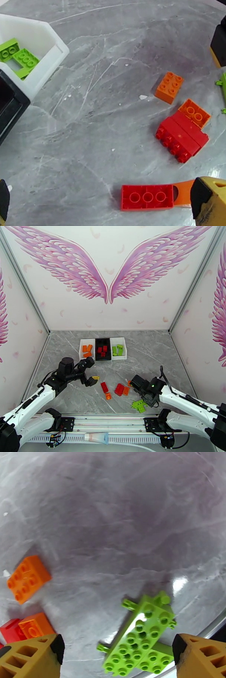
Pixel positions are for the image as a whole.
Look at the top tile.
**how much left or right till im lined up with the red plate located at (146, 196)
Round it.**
Right by 5 centimetres.

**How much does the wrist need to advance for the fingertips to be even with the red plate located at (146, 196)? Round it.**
About 8 centimetres.

